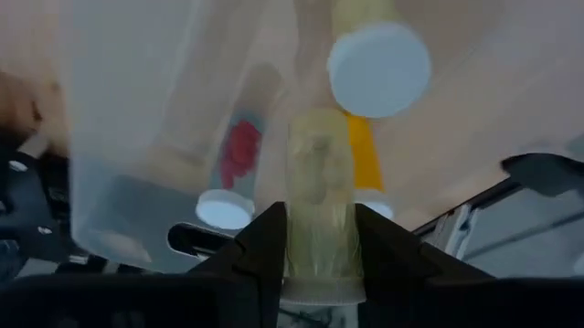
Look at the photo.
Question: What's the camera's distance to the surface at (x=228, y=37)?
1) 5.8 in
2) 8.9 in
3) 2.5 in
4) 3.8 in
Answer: 1) 5.8 in

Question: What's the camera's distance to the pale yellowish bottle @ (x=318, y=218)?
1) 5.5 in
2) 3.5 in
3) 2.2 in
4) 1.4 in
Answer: 2) 3.5 in

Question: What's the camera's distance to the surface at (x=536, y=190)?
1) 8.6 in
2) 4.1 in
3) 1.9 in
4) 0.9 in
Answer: 1) 8.6 in

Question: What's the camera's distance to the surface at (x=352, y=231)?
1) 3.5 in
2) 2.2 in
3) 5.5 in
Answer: 1) 3.5 in

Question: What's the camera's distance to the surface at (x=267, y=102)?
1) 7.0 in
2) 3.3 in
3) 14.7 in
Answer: 1) 7.0 in

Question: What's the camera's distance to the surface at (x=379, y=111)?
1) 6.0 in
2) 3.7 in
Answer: 2) 3.7 in

